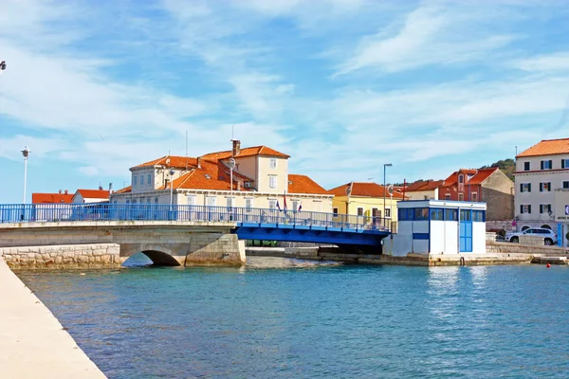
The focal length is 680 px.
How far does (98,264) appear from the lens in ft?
150

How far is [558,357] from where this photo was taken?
2106 cm

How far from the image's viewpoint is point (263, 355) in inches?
800

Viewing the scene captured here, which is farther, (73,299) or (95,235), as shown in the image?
(95,235)

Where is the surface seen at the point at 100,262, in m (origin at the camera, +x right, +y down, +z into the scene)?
(-12.38, 4.93, 45.78)

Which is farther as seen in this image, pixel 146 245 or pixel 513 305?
pixel 146 245

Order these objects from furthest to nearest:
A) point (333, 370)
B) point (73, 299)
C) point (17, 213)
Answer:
point (17, 213)
point (73, 299)
point (333, 370)

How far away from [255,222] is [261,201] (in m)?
21.7

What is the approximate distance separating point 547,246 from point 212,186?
34.7m

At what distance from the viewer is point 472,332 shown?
2550cm

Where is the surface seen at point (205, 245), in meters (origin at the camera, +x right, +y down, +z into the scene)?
(-6.02, 4.29, 51.88)

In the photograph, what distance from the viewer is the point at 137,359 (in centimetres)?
1923

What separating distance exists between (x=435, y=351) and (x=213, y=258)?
105 feet

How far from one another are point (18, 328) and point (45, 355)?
3.25 m

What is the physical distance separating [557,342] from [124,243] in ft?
103

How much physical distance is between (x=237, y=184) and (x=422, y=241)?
23560 millimetres

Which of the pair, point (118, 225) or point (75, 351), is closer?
point (75, 351)

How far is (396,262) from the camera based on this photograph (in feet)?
200

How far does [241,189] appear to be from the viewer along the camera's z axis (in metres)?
74.8

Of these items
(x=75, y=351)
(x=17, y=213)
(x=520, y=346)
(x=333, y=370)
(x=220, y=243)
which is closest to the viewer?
(x=75, y=351)

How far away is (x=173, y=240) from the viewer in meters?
50.5

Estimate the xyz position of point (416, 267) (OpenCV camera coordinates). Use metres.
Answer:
(11.18, 6.61, 57.66)

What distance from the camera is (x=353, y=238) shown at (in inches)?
2448
